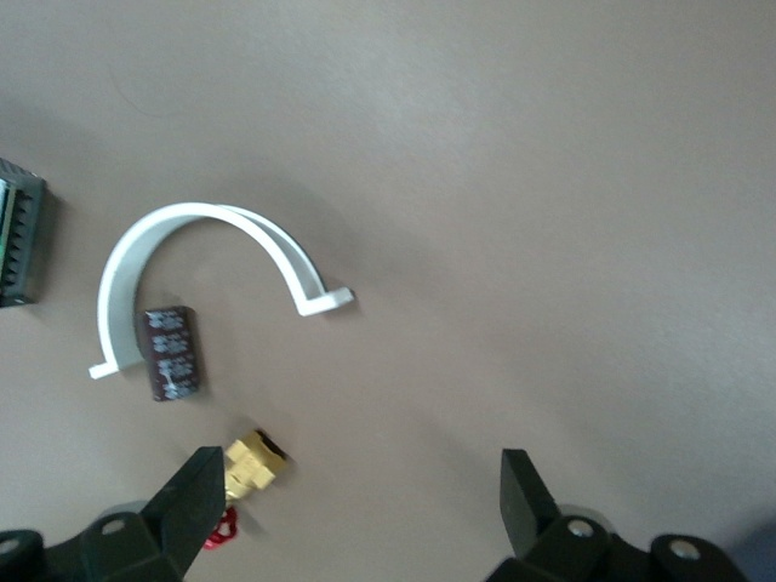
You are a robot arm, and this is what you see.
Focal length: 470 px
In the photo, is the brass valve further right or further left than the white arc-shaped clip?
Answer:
right
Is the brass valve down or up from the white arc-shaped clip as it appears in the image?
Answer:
down
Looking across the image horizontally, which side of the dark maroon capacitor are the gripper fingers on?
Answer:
right
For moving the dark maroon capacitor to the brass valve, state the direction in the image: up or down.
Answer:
down
